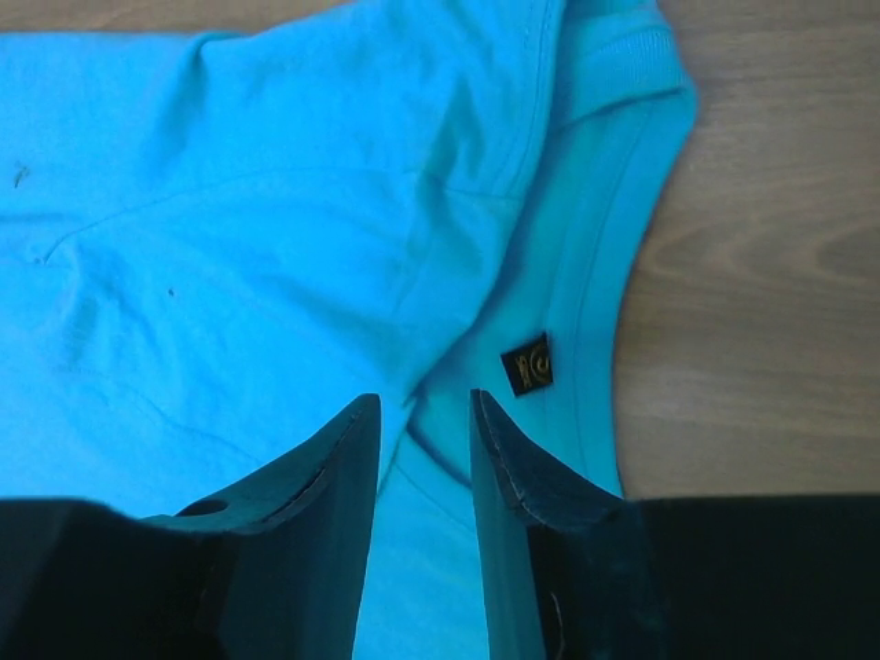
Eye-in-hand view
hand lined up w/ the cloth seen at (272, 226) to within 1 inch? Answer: No.
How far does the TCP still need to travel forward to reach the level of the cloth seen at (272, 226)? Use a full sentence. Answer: The forward offset of the cloth seen at (272, 226) from the gripper's fingertips along the gripper's axis is 82 millimetres.
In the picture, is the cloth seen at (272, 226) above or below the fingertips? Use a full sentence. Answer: In the picture, the cloth seen at (272, 226) is above the fingertips.
